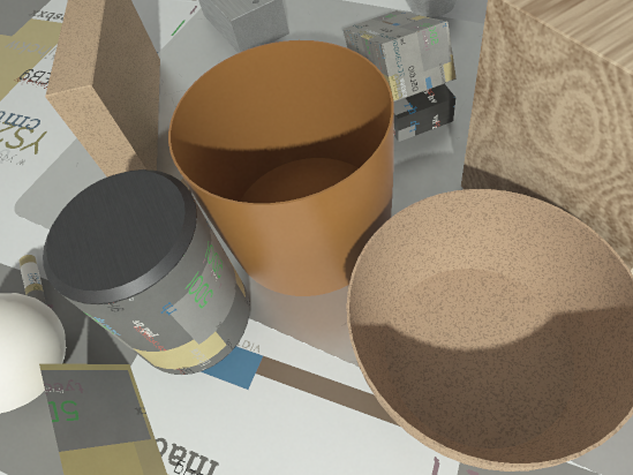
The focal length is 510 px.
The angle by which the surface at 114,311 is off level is 90 deg.
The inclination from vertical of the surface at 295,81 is 2 deg.
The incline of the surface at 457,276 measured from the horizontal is 1 deg.
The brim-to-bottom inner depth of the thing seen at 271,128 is 10.3cm.
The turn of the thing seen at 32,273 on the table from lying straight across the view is 61 deg.
